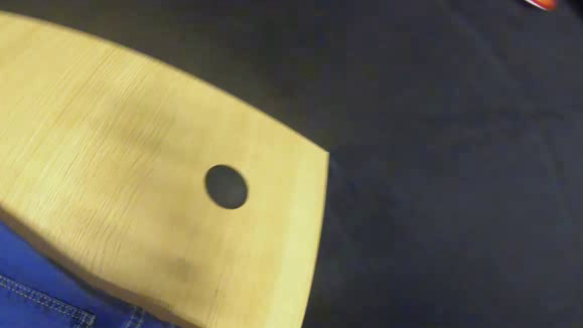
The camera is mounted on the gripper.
Input: Need the farther of the surface at (128, 267) and the surface at (128, 28) from the camera.
Output: The surface at (128, 28).
Input: If I'm looking through this camera, how far away is the surface at (373, 112), in cm? A rough figure will do. Say it as you would aloud.
Output: Thirty-three centimetres.
Input: Verify: the surface at (82, 156) has smaller depth from the camera than the surface at (189, 165). (yes/no)
Output: Yes.
Input: Which of these is closer to the viewer: the surface at (355, 231) or the surface at (85, 180)?
Output: The surface at (85, 180).
